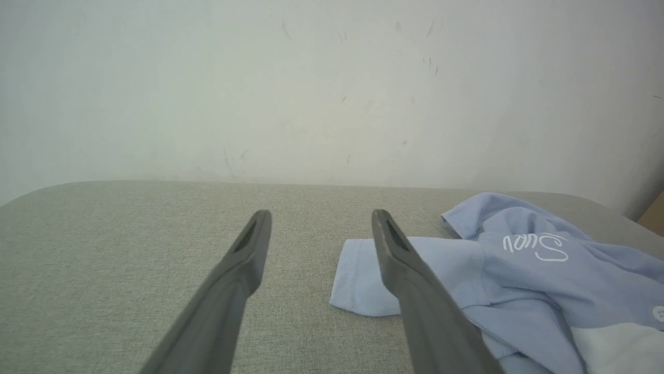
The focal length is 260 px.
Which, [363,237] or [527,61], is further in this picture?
[527,61]

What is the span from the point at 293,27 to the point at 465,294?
461 mm

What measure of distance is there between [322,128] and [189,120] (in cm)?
26.0

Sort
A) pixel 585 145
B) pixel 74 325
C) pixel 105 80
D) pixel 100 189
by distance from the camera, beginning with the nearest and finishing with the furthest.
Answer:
pixel 74 325, pixel 100 189, pixel 105 80, pixel 585 145

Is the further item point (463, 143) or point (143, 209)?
point (463, 143)

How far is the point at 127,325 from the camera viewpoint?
0.185 m

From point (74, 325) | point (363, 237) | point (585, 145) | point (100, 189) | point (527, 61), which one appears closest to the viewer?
point (74, 325)

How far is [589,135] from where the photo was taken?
0.636 m

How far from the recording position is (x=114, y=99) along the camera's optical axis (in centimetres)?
45.4

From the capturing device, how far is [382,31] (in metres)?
0.459

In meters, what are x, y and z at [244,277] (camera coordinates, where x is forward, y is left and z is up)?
(0.077, 0.026, -0.029)

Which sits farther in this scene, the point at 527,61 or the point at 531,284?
the point at 527,61

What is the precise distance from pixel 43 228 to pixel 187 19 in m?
0.359

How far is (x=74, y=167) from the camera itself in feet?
1.653

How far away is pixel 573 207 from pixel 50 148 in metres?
1.019

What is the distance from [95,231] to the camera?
0.272m

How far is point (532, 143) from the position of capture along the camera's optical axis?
625mm

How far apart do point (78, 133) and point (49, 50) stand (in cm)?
14.9

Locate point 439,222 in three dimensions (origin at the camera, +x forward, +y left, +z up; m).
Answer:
(0.348, -0.148, -0.056)

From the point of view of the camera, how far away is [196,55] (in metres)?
0.439

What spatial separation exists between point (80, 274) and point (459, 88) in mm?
646

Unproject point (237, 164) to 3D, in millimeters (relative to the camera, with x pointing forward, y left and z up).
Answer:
(552, 199, 35)

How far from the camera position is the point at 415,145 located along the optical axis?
0.585 metres
